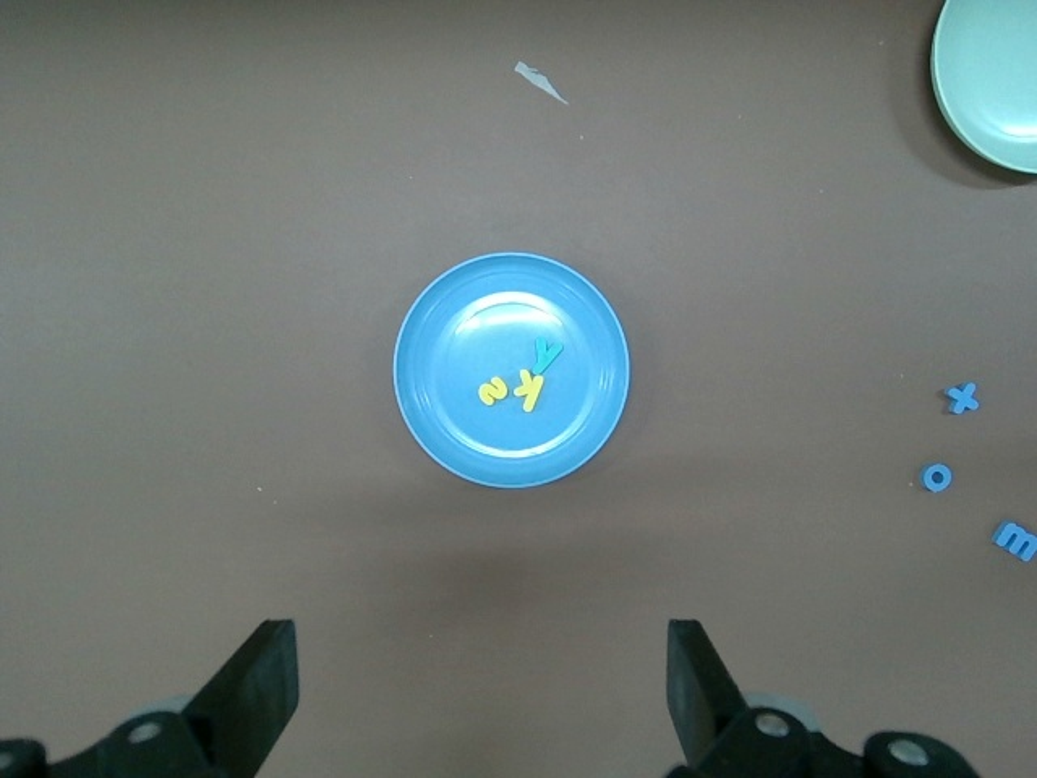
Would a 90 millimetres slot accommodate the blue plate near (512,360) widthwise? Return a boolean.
False
